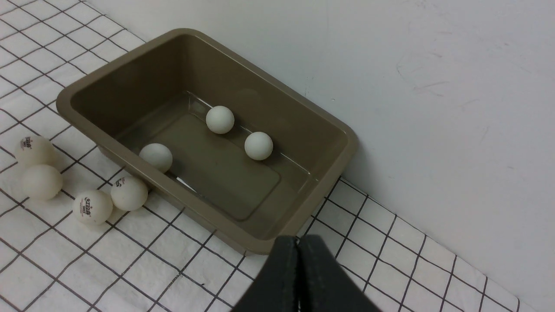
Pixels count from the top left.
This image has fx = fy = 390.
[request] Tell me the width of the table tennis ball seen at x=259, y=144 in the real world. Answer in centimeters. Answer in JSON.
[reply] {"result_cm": 3.9}
